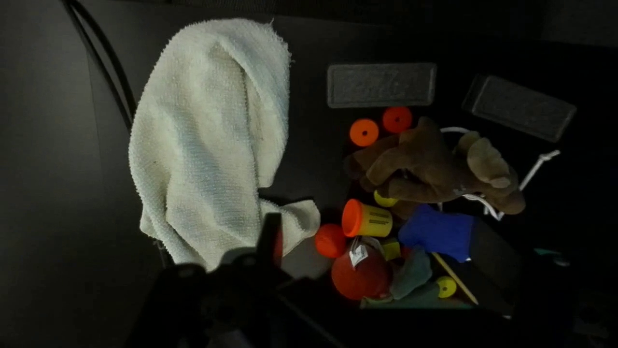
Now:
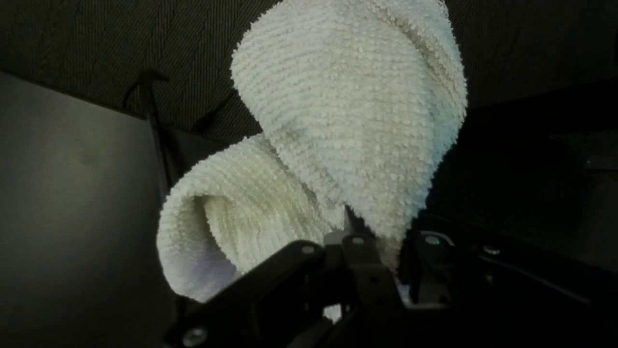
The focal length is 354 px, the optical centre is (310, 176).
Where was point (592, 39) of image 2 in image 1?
out of view
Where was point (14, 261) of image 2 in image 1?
[26, 104]
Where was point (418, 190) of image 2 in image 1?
moved
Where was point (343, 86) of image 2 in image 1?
out of view
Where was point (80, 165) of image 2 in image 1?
[33, 31]
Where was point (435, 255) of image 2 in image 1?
on the gripper
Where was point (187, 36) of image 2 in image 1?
out of view
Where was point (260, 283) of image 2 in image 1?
on the gripper
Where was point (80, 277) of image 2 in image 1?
[68, 106]
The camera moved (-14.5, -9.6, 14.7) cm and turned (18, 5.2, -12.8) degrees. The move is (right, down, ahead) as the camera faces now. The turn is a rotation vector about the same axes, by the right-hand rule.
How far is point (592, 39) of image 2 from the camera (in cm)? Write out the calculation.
In image 1: out of view, so can't triangulate
Depth by eye ≈ 100.1 cm
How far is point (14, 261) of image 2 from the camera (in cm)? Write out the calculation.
In image 1: (26, 104)
Lens distortion: small
Corrected for the turn = (26, 104) rotated by (-18, -5.2, 12.8) degrees = (-5, 147)
Disparity in y = 147 - 261 = -114 px
Pixels from centre = 147 - 176 = -29 px
Depth = (focal length × move down - pixels from centre × move ahead) / disparity = (354 × (-9.6) - (-29) × 14.7) / (-114) = (-3398.4 - (-426.3)) / (-114) = -2972.1 / (-114) = 26.1 cm
